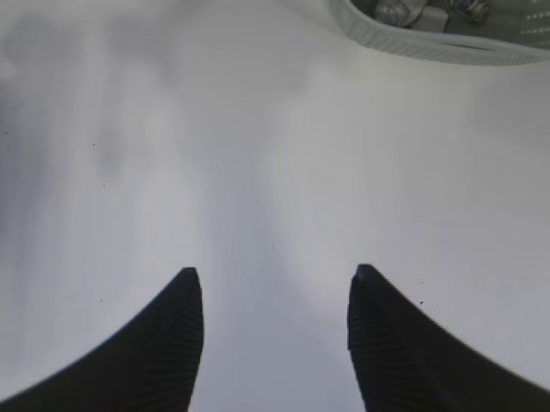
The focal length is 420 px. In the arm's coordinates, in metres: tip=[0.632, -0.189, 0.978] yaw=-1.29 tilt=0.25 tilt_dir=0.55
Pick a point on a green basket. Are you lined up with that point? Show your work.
Green basket: pixel (459, 49)
Where the gripper would land: (284, 176)
Gap right in the image ≈ 0.089 m
Gap up in the image ≈ 0.076 m
Image right, in the arm's axes = (cos(yaw), sin(yaw)) = (cos(-1.29), sin(-1.29)) = (0.277, -0.961)
Image up, in the arm's axes = (-sin(yaw), cos(yaw)) = (0.961, 0.277)
Move = gap right * image right + gap up * image up = 0.089 * (0.277, -0.961) + 0.076 * (0.961, 0.277) = (0.098, -0.064) m
Goal = tip + move = (0.632, -0.189) + (0.098, -0.064) = (0.730, -0.253) m
Distance to move = sqrt(0.098^2 + (-0.064)^2) = 0.117 m
Lined up (within 0.02 m)? 0.117 >= 0.02, so no
